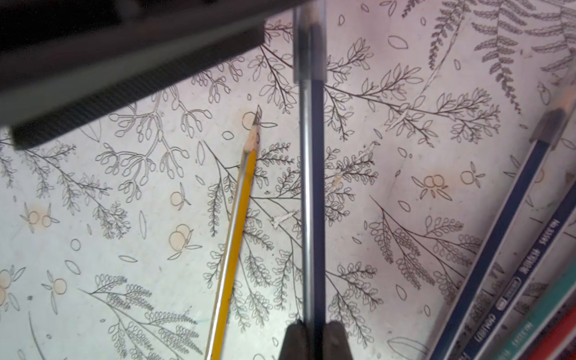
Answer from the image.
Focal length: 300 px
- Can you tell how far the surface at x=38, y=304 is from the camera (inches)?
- 7.2 in
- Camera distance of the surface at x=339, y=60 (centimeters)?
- 15.1 cm
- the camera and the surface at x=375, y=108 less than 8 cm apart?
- No
